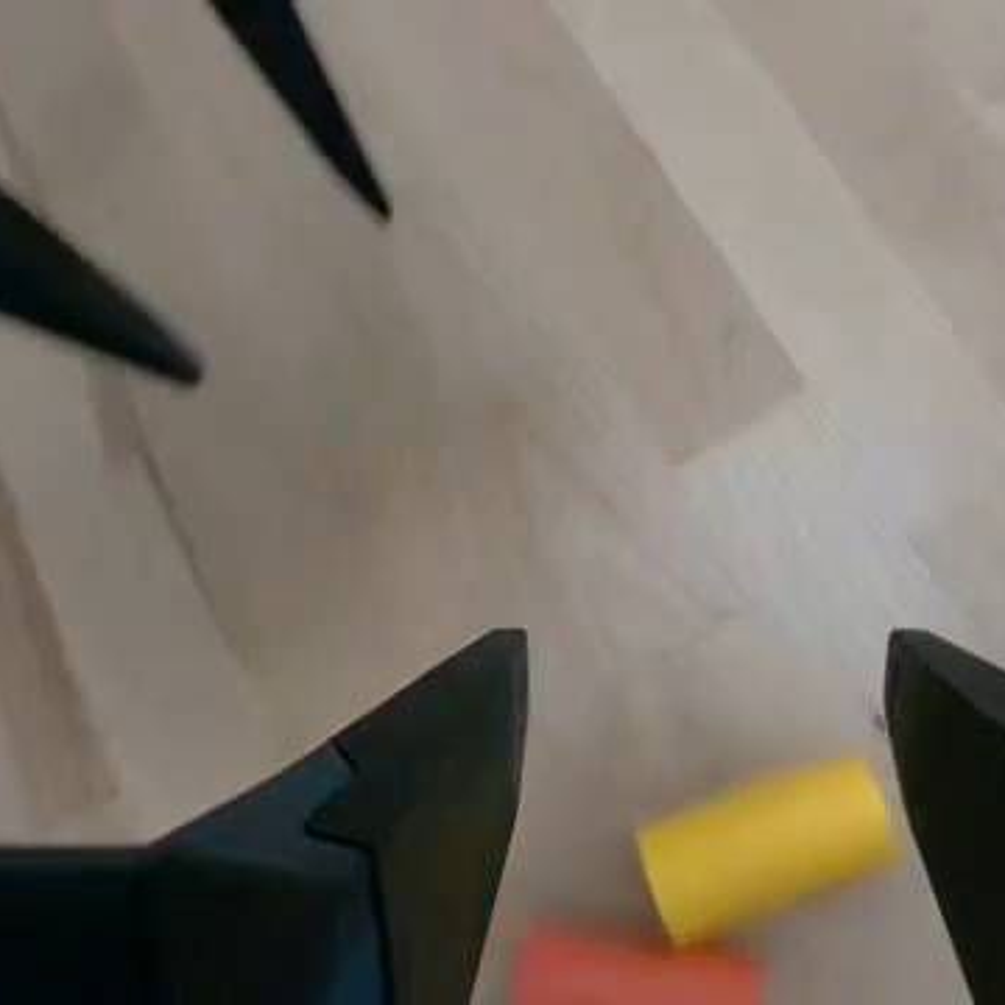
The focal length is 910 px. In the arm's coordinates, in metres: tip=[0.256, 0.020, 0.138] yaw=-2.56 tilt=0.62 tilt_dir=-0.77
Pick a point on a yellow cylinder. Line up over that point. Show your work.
Yellow cylinder: pixel (766, 844)
Spot straight below the gripper: (744, 703)
Offset right in the image ≈ 0.005 m
Offset up in the image ≈ -0.034 m
Image right, in the arm's axes = (cos(yaw), sin(yaw)) = (cos(-2.56), sin(-2.56)) = (-0.836, -0.549)
Image up, in the arm's axes = (-sin(yaw), cos(yaw)) = (0.549, -0.836)
Move = offset right * image right + offset up * image up = 0.005 * (-0.836, -0.549) + (-0.034) * (0.549, -0.836) = (-0.023, 0.026) m
Target = tip + move = (0.256, 0.020) + (-0.023, 0.026) = (0.233, 0.046) m
Length of the move = sqrt((-0.023)^2 + 0.026^2) = 0.035 m
Lined up before the move (within 0.02 m)? 0.035 >= 0.02, so no
